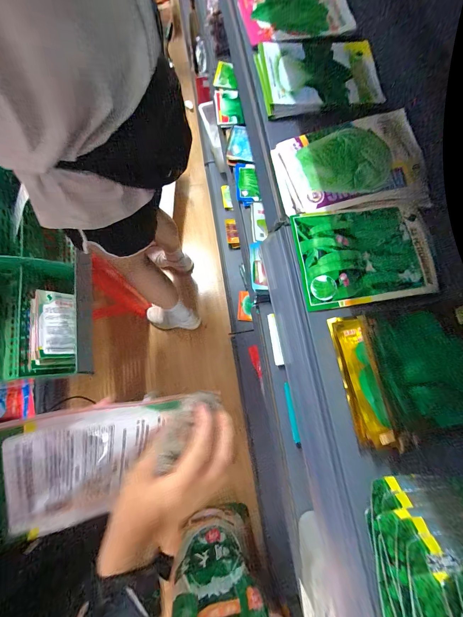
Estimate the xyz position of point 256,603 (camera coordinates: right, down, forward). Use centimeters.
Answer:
(6.5, 75.5, 67.0)

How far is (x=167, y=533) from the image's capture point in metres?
0.23

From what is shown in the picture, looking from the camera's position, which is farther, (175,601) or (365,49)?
(175,601)

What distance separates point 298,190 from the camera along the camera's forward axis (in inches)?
13.79

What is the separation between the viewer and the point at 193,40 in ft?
4.31

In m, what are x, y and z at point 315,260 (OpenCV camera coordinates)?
(0.106, -0.061, 0.330)

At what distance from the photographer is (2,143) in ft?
1.11

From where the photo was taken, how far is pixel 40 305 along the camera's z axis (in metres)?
0.69

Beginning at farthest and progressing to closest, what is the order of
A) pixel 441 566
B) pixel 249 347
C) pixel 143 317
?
pixel 143 317 > pixel 249 347 > pixel 441 566

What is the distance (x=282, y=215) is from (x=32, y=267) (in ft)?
2.25

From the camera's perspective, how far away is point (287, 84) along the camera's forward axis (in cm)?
40.8

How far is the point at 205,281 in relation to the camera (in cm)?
192.4

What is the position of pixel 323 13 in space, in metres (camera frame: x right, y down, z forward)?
(0.167, -0.533, 0.473)

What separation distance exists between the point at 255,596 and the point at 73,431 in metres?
0.82

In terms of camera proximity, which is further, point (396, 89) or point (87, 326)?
point (87, 326)

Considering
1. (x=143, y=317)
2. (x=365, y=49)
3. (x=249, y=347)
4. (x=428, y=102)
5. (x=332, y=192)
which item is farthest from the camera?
(x=143, y=317)

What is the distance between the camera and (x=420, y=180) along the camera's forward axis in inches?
14.58

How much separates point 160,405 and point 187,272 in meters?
1.10

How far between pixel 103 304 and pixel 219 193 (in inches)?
30.29

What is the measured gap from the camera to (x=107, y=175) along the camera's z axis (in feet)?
1.43

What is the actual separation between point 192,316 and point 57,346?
0.55m

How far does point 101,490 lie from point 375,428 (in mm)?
273

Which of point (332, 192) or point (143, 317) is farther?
point (143, 317)
